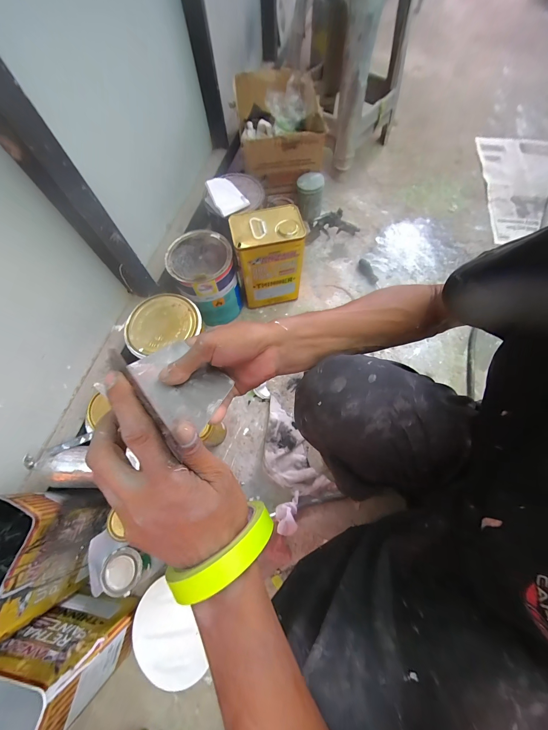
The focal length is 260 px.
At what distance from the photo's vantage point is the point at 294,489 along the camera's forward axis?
0.60 m

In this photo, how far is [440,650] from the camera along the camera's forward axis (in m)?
0.26

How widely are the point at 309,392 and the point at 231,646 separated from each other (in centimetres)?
20.6

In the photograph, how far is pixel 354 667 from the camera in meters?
0.23

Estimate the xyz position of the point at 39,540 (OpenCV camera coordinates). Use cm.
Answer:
(-36.0, 26.9, 40.0)

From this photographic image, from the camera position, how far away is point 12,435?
59.1cm

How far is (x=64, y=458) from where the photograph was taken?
0.48 meters

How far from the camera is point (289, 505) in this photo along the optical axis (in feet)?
1.89

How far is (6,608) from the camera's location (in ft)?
1.20

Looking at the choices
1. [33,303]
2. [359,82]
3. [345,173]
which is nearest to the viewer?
[33,303]

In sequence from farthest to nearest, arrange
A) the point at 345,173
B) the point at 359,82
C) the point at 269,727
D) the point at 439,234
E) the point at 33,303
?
the point at 345,173 > the point at 439,234 > the point at 359,82 > the point at 33,303 > the point at 269,727

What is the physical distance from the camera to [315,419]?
0.827 ft

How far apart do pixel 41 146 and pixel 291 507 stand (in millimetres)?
744

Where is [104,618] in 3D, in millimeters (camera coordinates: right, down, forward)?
(-307, 459, 471)

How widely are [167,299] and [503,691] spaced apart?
73.4 centimetres

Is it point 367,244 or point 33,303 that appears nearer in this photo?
point 33,303

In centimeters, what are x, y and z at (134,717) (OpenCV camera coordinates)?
(-26.2, 66.3, 49.0)

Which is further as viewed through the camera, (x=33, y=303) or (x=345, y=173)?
(x=345, y=173)

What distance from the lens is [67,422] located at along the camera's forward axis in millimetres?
543

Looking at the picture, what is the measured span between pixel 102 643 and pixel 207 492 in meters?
0.47

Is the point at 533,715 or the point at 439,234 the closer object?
the point at 533,715

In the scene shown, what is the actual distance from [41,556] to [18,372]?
41.3 centimetres

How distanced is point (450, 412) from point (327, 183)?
96.7 cm
